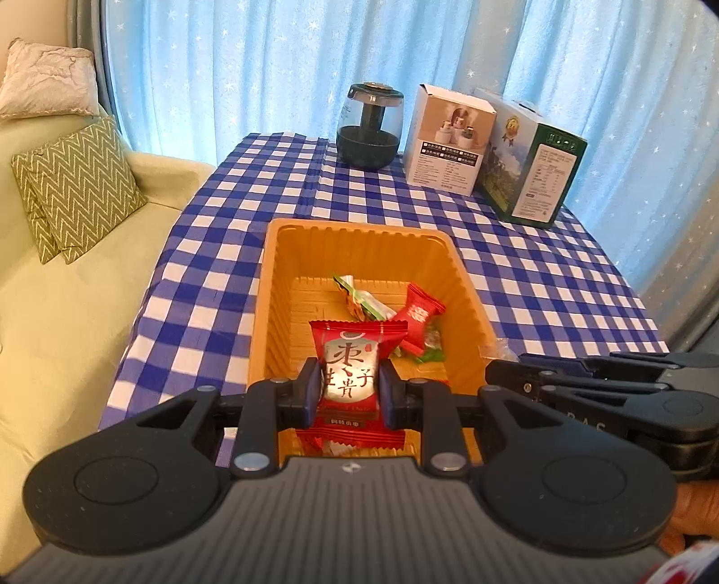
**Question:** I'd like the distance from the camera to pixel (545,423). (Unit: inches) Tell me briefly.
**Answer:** In camera coordinates, pixel (545,423) has a depth of 2.8 inches.

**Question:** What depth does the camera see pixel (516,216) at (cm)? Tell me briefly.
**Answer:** From the viewpoint of this photo, pixel (516,216) is 56.6 centimetres away.

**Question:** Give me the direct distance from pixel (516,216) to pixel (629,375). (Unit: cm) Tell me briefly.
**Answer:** A string stretched from pixel (516,216) to pixel (629,375) would measure 49.3 centimetres.

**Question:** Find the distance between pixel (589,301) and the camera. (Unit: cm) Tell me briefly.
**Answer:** Looking through the camera, pixel (589,301) is about 45.3 centimetres away.

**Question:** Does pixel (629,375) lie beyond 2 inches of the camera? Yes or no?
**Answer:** yes

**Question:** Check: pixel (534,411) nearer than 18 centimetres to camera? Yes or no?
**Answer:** yes

